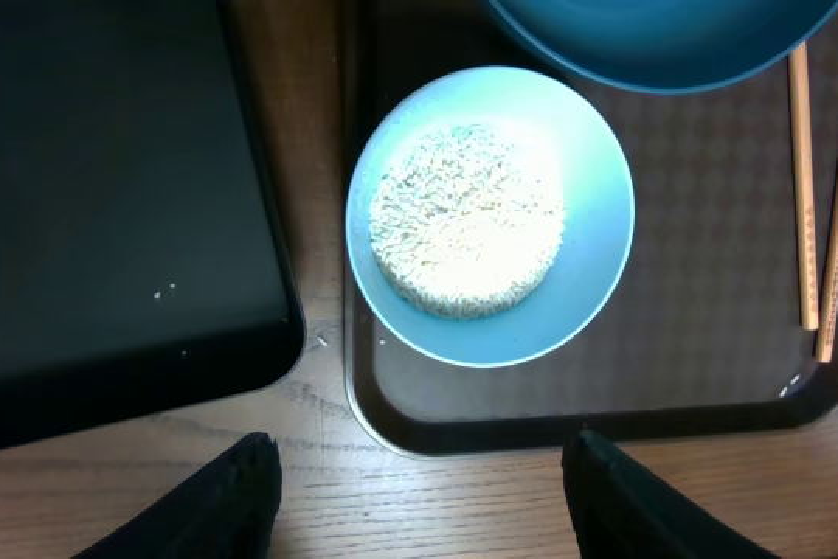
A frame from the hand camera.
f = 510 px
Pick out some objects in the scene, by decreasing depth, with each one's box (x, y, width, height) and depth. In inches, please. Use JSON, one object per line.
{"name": "wooden chopstick", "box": [788, 43, 31, 288], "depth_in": 10.4}
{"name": "white rice", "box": [371, 124, 192, 194], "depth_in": 9.2}
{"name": "light blue bowl", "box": [346, 67, 289, 301], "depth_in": 9.1}

